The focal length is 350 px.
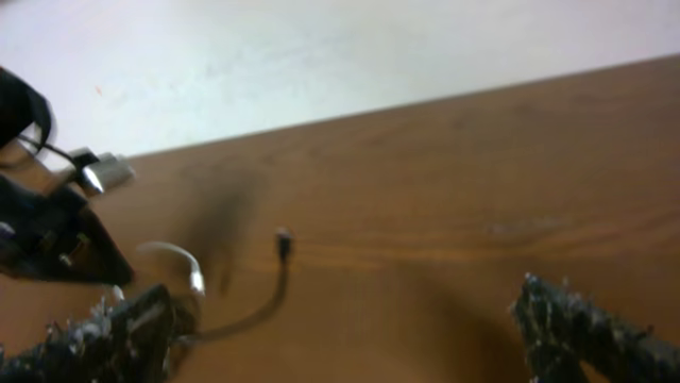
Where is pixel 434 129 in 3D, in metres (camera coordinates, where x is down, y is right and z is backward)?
(-0.092, 0.148, -0.524)

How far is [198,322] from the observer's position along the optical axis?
0.383 meters

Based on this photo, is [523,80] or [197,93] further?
[197,93]

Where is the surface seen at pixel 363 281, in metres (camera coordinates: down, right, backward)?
(0.095, 0.028, -0.358)

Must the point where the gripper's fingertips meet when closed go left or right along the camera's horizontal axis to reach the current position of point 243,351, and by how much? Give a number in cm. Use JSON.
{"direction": "left", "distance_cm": 9.2}

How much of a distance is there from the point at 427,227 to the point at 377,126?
0.244 m

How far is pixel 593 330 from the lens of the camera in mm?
67

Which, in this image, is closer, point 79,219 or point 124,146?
point 79,219

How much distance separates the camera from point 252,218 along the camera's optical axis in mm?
492

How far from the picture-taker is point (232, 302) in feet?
1.281

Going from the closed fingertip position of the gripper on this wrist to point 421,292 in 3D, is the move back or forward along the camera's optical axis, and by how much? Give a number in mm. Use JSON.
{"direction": "forward", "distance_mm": 236}

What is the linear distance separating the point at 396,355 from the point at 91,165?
1.086ft

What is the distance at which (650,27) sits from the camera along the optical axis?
18.64 inches

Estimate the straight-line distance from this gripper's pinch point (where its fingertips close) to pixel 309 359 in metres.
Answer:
0.252

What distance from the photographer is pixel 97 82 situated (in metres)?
0.703

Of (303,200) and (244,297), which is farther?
(303,200)

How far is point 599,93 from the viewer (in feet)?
1.548

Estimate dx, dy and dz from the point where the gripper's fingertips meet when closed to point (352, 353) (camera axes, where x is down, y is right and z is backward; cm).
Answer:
(11.1, 1.4, -21.1)

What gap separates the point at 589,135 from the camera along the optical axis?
0.417m

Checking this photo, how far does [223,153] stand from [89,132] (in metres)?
0.382

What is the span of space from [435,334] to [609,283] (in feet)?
0.493

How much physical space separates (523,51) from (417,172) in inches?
10.35

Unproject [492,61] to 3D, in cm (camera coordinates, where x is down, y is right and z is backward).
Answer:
(-20.1, 24.3, -53.5)

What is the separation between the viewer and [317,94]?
62.4 centimetres

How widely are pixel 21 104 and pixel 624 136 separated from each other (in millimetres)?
616

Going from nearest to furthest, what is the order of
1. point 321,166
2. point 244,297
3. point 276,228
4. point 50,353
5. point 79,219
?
1. point 50,353
2. point 79,219
3. point 244,297
4. point 276,228
5. point 321,166

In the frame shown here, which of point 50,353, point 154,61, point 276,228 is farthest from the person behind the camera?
point 154,61
